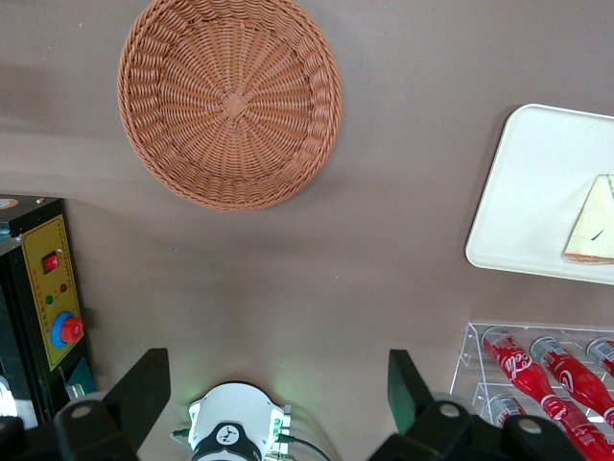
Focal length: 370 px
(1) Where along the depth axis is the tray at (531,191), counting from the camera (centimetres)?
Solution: 59.1 centimetres
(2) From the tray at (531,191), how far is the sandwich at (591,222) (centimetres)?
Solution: 10.2 centimetres
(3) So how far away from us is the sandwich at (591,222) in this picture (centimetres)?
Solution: 58.2 centimetres
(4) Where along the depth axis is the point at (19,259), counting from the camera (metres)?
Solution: 0.495 metres
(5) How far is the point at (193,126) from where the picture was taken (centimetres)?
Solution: 53.6 centimetres
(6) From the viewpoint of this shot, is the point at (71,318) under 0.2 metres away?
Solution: nope
